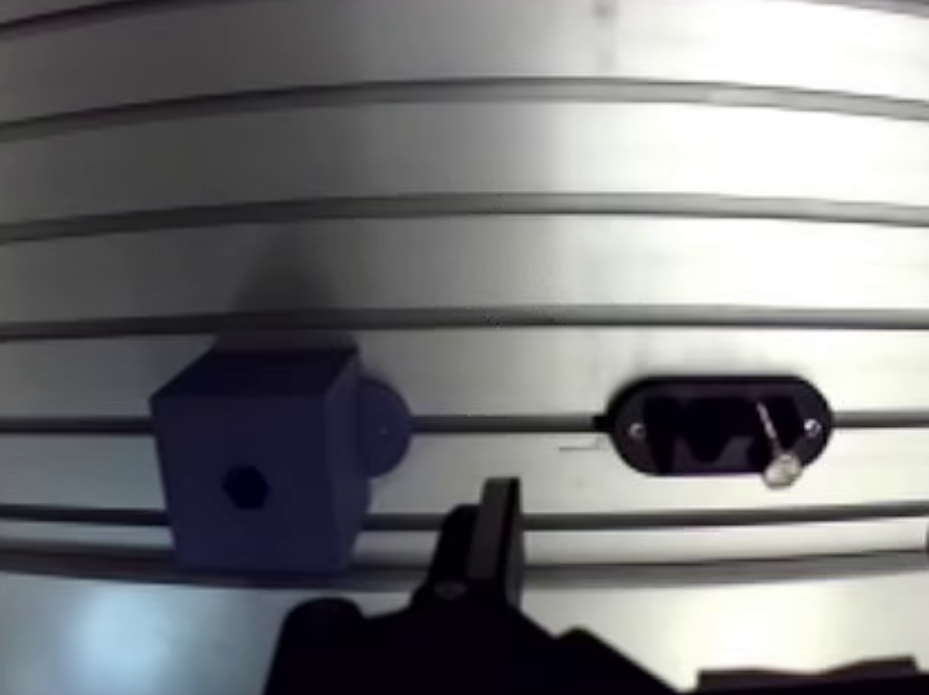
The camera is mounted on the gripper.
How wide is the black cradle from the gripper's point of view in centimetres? Approx. 4.3 cm
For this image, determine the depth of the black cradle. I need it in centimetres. Approx. 38.1 cm
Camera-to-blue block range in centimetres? Approx. 31.3 cm
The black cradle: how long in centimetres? Approx. 10.8 cm
